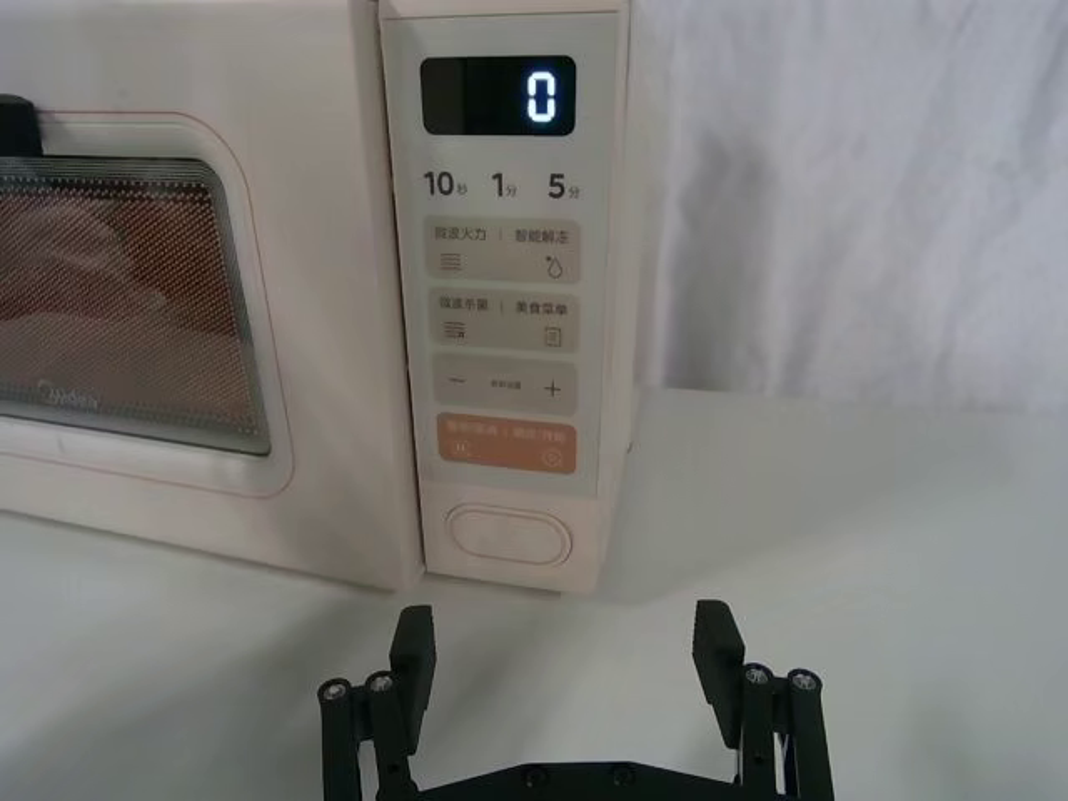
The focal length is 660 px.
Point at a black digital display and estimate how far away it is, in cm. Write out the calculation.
Pixel: (498, 95)
Edge pixels: (423, 95), (574, 95)
Size in the image = 574 - 423 = 151 px
Physical size ~ 5.1 cm
Distance from the camera = focal length * physical size / size in the image = 660 * 5.1 / 151 = 22.3 cm
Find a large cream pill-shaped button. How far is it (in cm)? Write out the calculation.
Pixel: (509, 536)
Edge pixels: (447, 528), (571, 542)
Size in the image = sqrt((571 - 447)**2 + (542 - 528)**2) = 125 px
Physical size ~ 5.6 cm
Distance from the camera = focal length * physical size / size in the image = 660 * 5.6 / 125 = 29.6 cm
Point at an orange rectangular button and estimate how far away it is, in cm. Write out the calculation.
Pixel: (504, 446)
Edge pixels: (437, 436), (577, 450)
Size in the image = sqrt((577 - 437)**2 + (450 - 436)**2) = 141 px
Physical size ~ 5.9 cm
Distance from the camera = focal length * physical size / size in the image = 660 * 5.9 / 141 = 27.6 cm
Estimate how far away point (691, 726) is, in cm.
25.2
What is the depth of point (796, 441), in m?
0.46
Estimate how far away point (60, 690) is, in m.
0.26
